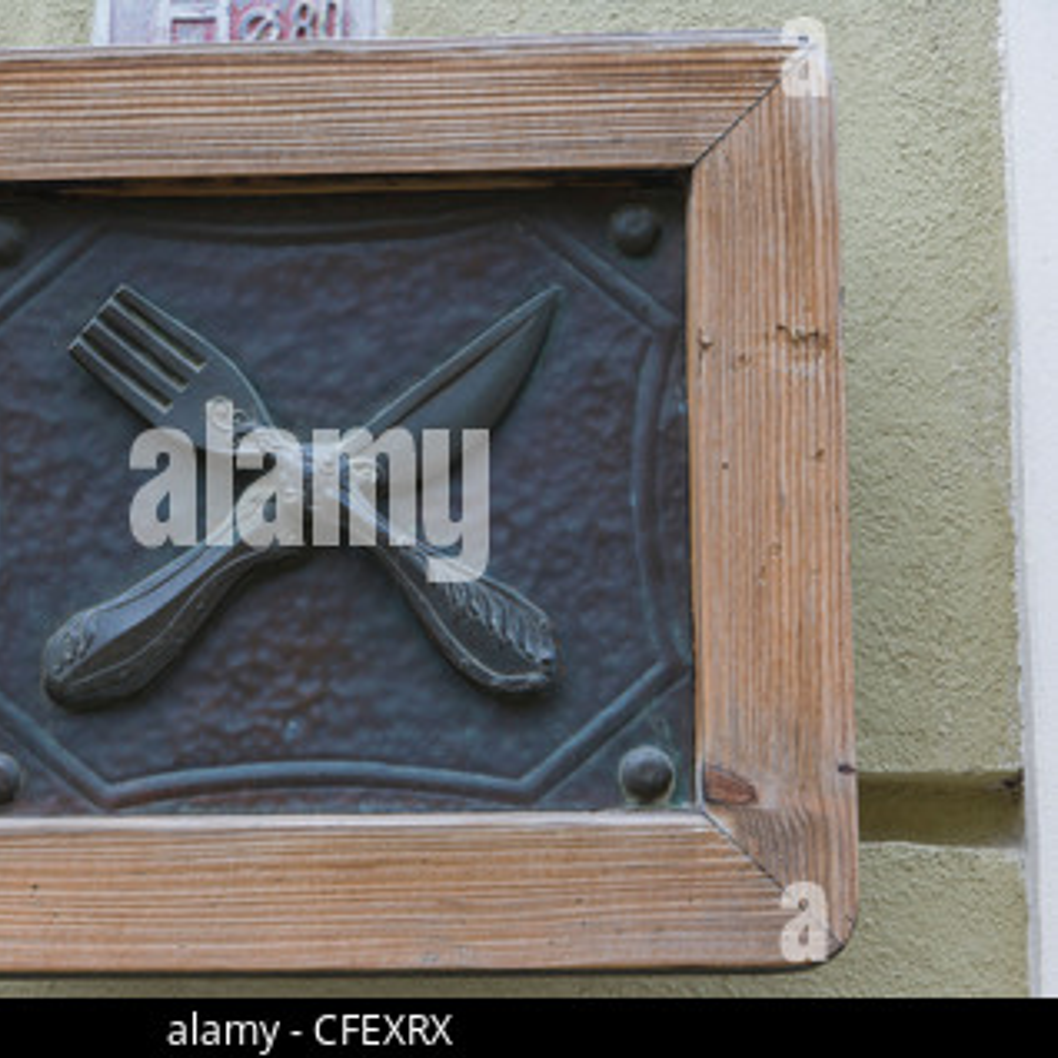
I'd like the real length of the knife handle located at 148,623, please. Measure in cm. Format: JSON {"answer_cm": 10.7}
Can the hand, opened 6 cm, get around the knife handle located at 148,623? Format: JSON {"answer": true}
How long do you think the fork tine located at 131,360 is? Measure in cm. Format: JSON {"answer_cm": 4.1}
What is the depth value of the crossed fork and knife located at 224,553? Measure in cm. Format: JSON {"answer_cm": 102.1}
